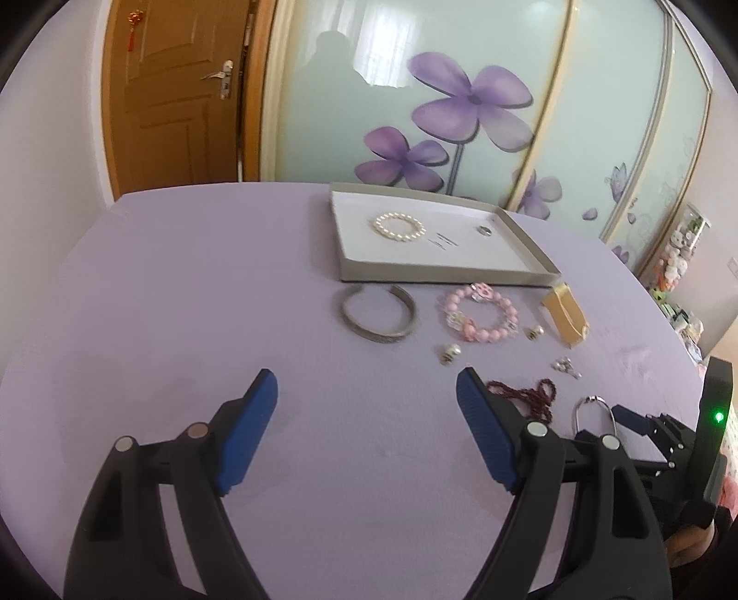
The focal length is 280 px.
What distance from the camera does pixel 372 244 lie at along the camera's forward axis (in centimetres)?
34.8

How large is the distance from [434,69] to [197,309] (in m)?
0.828

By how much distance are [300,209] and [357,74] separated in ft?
1.660

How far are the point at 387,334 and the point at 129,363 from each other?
9.35 inches

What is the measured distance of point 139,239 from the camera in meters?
0.293

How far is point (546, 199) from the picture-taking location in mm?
1000

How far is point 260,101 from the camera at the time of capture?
580mm

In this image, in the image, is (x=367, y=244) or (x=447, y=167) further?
(x=447, y=167)

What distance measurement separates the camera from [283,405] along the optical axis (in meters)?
0.191

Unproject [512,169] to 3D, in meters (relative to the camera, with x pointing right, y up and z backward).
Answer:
(0.527, 0.483, -0.855)

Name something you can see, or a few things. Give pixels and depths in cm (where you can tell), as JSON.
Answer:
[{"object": "panelled wooden door", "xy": [175, 96], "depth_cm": 83.4}, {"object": "red hanging charm", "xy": [134, 20]}]

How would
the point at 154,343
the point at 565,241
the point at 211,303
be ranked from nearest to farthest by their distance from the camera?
the point at 154,343 → the point at 211,303 → the point at 565,241

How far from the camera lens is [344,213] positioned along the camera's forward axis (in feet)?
1.295

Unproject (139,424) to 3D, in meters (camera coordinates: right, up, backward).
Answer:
(-0.173, -0.093, -0.147)

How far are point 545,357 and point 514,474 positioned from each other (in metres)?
0.258

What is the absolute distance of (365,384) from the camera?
0.711ft

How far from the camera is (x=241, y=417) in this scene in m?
0.078

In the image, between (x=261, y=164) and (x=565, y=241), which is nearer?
(x=565, y=241)
